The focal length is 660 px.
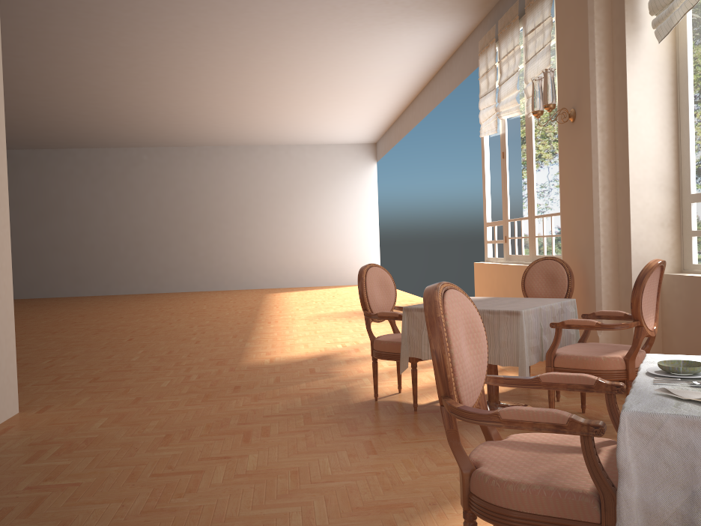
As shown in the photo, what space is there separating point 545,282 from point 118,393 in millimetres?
3308

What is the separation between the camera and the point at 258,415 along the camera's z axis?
4.24m

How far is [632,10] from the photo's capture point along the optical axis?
14.2ft

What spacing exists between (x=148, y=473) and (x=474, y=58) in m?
7.62

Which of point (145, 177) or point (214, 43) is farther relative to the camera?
point (145, 177)

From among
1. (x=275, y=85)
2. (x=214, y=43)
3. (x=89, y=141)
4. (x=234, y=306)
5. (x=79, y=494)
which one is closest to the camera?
(x=79, y=494)

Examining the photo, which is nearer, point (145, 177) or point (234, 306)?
point (234, 306)

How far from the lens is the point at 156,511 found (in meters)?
2.72

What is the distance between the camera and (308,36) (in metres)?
9.22

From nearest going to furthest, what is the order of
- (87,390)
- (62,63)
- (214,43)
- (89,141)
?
(87,390)
(214,43)
(62,63)
(89,141)

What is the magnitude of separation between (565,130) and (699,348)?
186 centimetres

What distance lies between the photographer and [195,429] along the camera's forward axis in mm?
3952

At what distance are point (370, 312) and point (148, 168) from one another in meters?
15.1

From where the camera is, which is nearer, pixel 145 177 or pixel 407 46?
pixel 407 46

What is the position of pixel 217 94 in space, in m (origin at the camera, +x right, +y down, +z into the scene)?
(-2.47, -3.14, 12.39)

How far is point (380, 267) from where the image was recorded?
4725mm

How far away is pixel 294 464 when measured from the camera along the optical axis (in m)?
3.24

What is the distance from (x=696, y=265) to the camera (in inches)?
167

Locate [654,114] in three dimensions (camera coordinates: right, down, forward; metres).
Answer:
(2.01, -0.98, 4.37)

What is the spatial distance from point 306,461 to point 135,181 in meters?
16.3

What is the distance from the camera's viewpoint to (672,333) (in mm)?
4272

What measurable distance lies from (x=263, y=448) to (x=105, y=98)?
1064cm

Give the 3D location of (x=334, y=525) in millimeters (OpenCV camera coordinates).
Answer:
(-61, 990, 2504)
